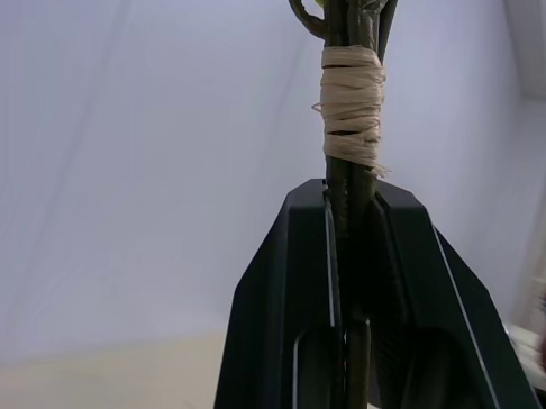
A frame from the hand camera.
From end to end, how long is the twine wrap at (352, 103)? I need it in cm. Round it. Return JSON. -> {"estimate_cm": 2}
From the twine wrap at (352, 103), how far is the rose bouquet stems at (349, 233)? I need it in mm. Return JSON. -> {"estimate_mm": 25}
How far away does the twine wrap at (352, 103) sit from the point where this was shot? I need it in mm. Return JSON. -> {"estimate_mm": 87}
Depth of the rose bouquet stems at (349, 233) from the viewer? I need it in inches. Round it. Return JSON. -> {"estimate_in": 3}
